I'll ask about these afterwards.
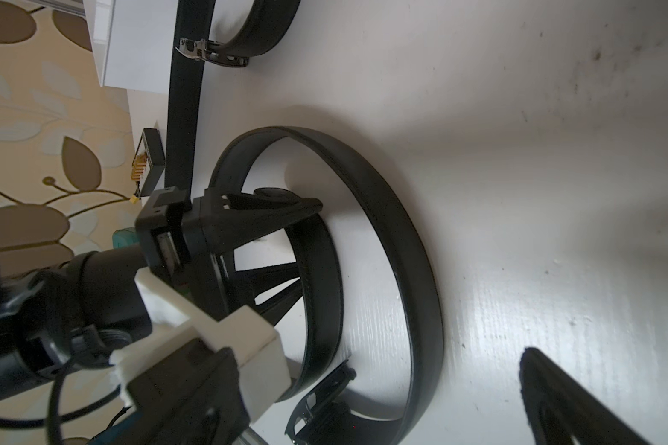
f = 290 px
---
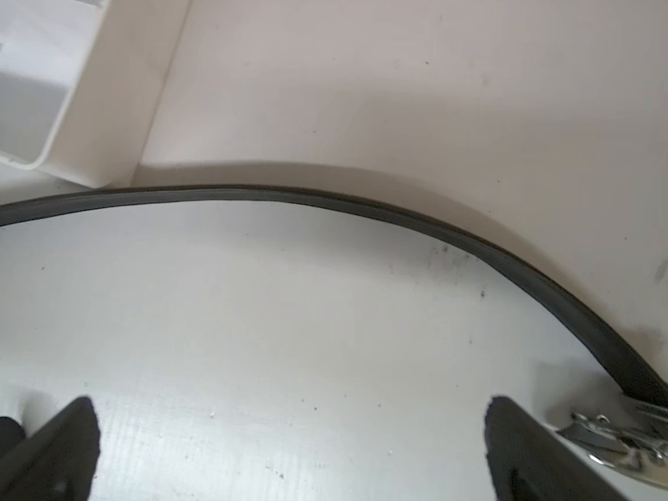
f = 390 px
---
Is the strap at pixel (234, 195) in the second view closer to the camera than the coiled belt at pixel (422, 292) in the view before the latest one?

no

